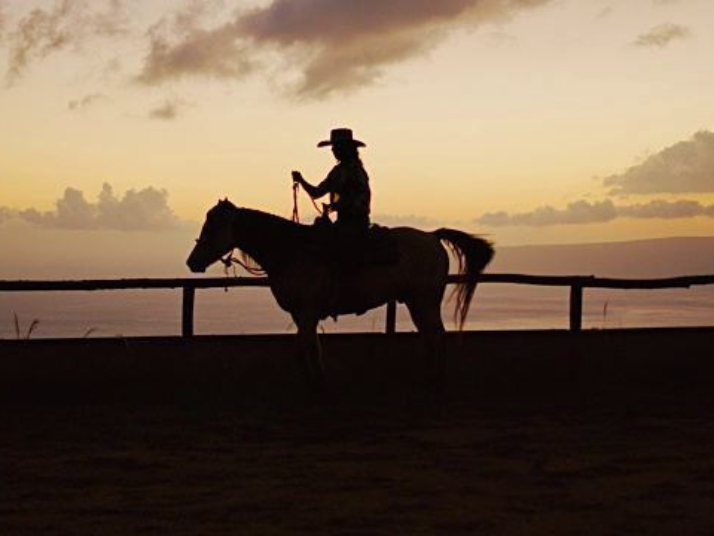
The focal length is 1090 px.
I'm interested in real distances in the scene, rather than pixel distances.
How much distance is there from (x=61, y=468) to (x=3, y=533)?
181 cm

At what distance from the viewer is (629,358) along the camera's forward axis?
12749 millimetres

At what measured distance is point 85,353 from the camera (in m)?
10.9

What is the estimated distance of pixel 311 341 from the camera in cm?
1030

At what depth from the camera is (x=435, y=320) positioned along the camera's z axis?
10.9 metres

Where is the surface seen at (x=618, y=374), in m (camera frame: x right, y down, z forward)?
(2.99, 1.22, 12.63)

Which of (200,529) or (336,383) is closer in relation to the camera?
(200,529)

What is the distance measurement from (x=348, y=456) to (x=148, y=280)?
4.34 m

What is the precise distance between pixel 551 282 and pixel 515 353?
1.29 metres

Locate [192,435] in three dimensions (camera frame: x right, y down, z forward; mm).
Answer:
(-1304, 1329, 8638)

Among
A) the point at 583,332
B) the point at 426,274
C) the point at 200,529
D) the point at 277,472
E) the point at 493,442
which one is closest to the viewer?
the point at 200,529

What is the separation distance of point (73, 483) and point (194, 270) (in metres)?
3.63

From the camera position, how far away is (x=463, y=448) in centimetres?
801

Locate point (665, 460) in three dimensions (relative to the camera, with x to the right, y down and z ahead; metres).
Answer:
(2.11, 1.32, 7.56)

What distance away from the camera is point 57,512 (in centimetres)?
592

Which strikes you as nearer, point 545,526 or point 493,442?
point 545,526

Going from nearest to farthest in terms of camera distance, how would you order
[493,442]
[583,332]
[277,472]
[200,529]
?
1. [200,529]
2. [277,472]
3. [493,442]
4. [583,332]

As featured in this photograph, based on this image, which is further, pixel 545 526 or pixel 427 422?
pixel 427 422

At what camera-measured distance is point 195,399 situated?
422 inches

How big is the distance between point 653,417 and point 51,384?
5.76 m

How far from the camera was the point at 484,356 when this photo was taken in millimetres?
12028

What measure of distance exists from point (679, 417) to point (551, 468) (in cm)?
308

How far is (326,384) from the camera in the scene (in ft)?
34.3
